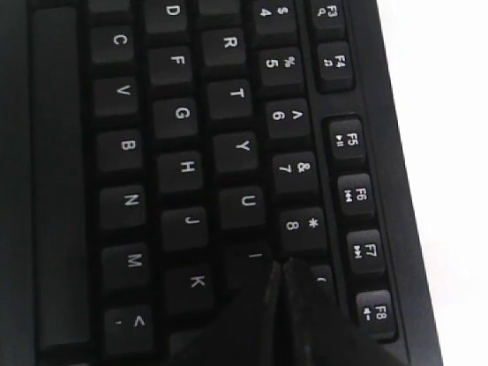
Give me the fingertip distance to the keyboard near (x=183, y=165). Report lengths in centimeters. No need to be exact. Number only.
6
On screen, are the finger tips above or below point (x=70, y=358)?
above
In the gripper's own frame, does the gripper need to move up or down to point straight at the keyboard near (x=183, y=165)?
up
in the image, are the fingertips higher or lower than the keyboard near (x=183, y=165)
lower
